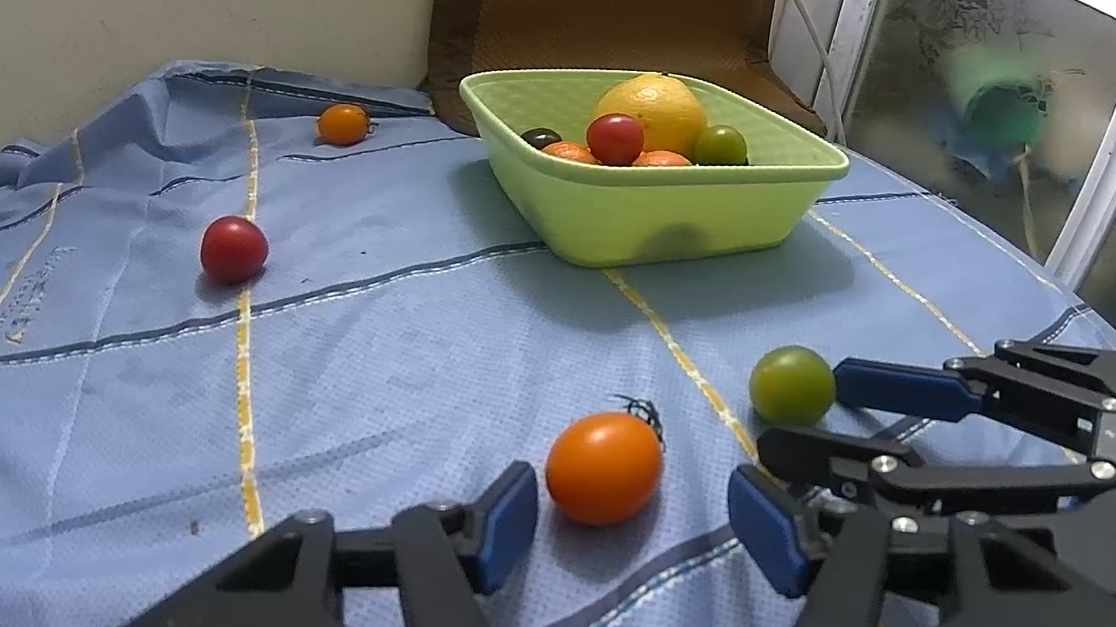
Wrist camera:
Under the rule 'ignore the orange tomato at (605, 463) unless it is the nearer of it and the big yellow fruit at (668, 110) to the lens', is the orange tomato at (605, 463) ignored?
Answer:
No.
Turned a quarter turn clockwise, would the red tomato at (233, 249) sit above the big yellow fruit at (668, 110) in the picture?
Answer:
Yes.
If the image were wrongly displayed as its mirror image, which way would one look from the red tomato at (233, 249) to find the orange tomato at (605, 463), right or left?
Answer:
Left.
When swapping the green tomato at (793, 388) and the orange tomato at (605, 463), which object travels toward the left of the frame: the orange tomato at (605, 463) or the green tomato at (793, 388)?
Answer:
The green tomato.
